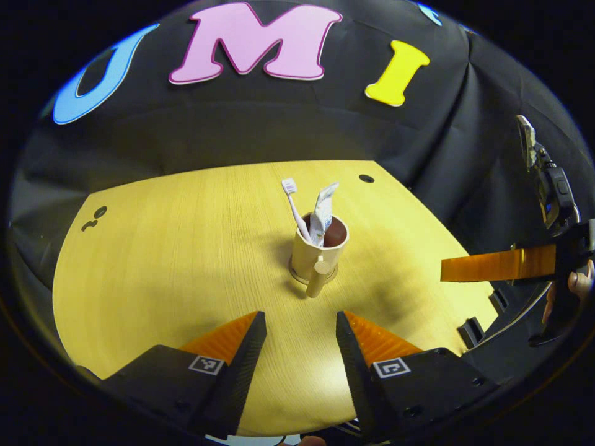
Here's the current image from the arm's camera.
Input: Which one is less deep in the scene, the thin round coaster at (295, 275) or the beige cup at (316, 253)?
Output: the beige cup
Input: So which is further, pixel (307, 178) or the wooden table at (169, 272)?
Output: pixel (307, 178)
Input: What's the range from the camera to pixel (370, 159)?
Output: 581 millimetres
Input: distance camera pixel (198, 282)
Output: 270 millimetres
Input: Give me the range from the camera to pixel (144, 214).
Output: 348 millimetres
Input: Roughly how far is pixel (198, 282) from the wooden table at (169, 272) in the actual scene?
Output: 59 millimetres
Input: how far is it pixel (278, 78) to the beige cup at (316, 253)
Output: 400 millimetres
